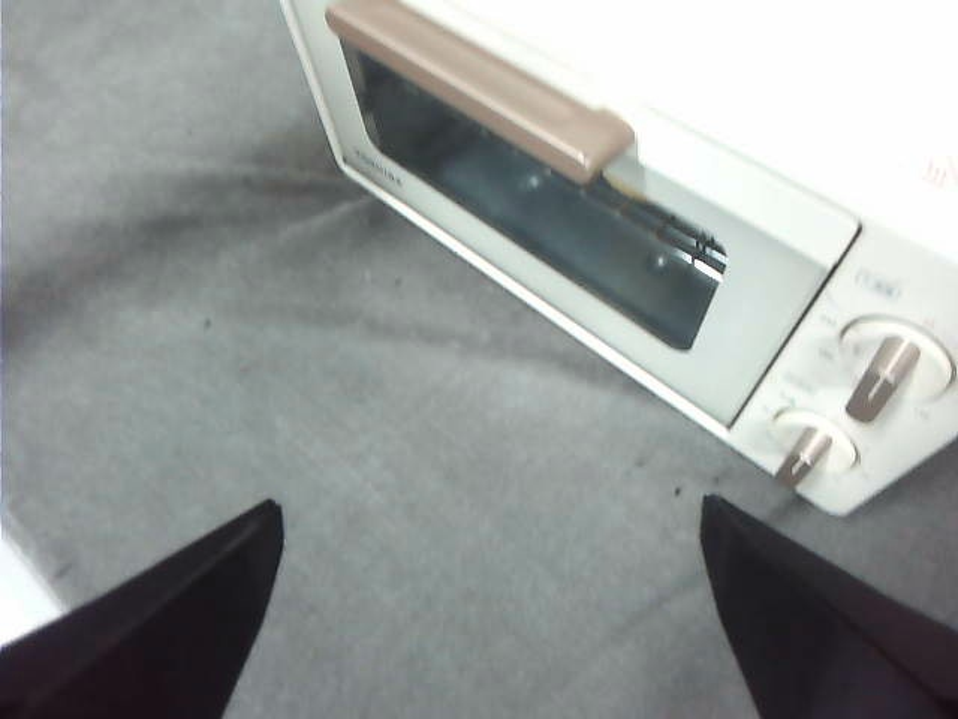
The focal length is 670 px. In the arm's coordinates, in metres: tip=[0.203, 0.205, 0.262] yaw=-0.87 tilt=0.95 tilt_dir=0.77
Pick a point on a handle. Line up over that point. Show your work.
Handle: at (571, 135)
Spot straight below the gripper: (539, 691)
Offset right in the picture: about 0.023 m
Offset up in the picture: about 0.150 m
Picture right, in the arm's axes = (cos(yaw), sin(yaw)) = (cos(-0.87), sin(-0.87)) = (0.645, -0.764)
Picture up, in the arm's axes = (-sin(yaw), cos(yaw)) = (0.764, 0.645)
Move = offset right * picture right + offset up * picture up = 0.023 * (0.645, -0.764) + 0.150 * (0.764, 0.645) = (0.129, 0.079) m
New position = tip + move = (0.203, 0.205) + (0.129, 0.079) = (0.332, 0.284) m
Length of the move = sqrt(0.129^2 + 0.079^2) = 0.151 m
Lined up before the move (within 0.02 m)? 0.151 >= 0.02, so no
